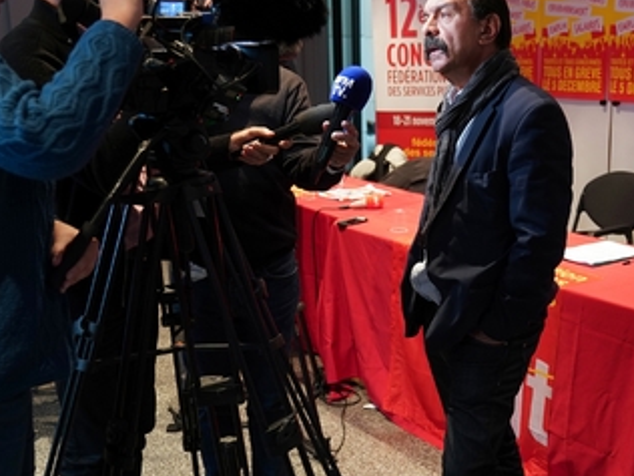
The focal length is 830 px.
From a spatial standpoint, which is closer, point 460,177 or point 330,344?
point 460,177

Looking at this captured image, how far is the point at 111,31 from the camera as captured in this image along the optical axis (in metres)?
1.15

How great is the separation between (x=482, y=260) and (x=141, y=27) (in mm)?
819

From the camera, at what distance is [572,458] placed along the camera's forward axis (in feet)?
7.94

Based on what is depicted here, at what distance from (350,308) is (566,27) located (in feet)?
8.21

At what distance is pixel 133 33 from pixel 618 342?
1597 mm

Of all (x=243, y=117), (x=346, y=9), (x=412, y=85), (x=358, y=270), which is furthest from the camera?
(x=346, y=9)

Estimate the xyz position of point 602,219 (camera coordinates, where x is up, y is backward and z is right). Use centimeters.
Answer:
(10, -417, 148)

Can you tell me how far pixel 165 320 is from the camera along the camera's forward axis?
164cm

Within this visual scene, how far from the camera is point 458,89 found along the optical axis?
6.29 ft

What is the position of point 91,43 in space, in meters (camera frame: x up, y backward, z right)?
(0.25, -1.14, -0.29)

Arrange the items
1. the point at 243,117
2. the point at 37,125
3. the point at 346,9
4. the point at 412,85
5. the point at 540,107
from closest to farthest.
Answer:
the point at 37,125 < the point at 540,107 < the point at 243,117 < the point at 412,85 < the point at 346,9

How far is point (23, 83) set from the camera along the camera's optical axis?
1145mm

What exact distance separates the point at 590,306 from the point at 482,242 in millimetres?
709

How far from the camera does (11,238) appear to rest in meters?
1.26

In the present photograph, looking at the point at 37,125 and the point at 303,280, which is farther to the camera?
the point at 303,280

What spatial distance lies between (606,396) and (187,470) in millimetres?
1500

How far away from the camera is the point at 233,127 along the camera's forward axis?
226 cm

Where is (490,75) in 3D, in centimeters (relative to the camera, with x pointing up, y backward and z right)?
(35, -180, 38)

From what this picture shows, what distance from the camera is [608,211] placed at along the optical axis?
164 inches

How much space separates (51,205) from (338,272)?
7.24 ft

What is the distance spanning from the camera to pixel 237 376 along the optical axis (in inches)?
64.2

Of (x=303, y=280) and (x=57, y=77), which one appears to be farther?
(x=303, y=280)
